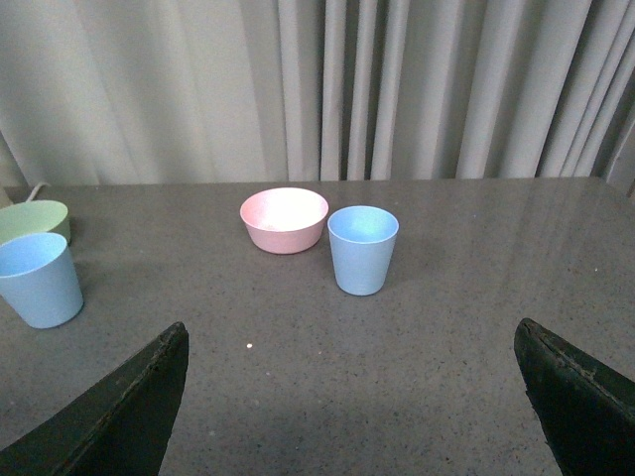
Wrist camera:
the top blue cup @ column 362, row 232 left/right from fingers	0.044 m to the right
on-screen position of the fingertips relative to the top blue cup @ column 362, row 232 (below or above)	below
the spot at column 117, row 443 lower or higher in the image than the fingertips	lower
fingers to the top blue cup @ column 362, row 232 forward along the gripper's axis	0.336 m
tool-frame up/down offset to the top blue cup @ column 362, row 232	0.154 m down
